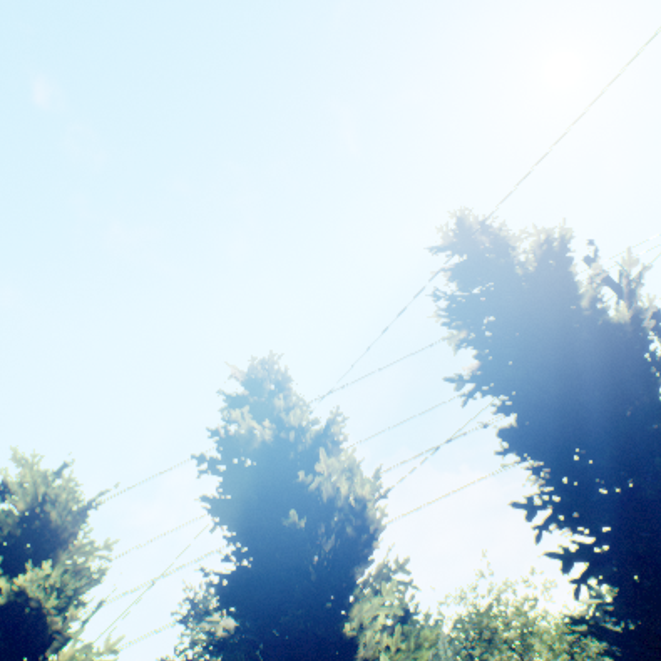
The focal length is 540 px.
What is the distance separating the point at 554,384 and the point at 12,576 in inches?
421

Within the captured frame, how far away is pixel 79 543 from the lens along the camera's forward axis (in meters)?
11.6

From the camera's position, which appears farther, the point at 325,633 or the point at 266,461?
the point at 266,461

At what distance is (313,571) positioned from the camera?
8.39 m

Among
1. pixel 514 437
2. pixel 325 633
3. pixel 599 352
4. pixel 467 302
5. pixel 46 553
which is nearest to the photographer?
pixel 325 633

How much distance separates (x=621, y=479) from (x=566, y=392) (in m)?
1.47

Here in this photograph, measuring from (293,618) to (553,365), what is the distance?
5.15 m

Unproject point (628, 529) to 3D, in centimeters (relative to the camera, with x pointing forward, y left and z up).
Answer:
(726, -382, -250)

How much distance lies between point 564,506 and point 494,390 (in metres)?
2.45

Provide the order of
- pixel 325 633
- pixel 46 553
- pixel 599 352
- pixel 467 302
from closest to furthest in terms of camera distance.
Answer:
pixel 325 633, pixel 599 352, pixel 467 302, pixel 46 553

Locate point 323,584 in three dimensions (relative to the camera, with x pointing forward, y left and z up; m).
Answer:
(8.64, 0.11, -3.79)

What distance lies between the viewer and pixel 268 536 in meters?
8.97

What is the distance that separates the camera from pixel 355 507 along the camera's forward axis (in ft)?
29.2

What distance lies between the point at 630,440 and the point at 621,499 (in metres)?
0.88

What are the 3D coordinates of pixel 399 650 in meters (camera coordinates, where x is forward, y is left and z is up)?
(7.94, -0.94, -4.33)

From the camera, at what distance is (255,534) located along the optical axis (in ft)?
30.6

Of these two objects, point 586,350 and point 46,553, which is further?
point 46,553

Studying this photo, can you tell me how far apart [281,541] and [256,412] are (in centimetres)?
274

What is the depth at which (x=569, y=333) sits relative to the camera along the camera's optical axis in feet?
27.8

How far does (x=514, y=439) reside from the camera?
9156 millimetres

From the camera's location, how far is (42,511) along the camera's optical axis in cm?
1103

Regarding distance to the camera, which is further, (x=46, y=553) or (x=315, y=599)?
(x=46, y=553)

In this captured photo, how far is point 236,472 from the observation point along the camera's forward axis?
951cm
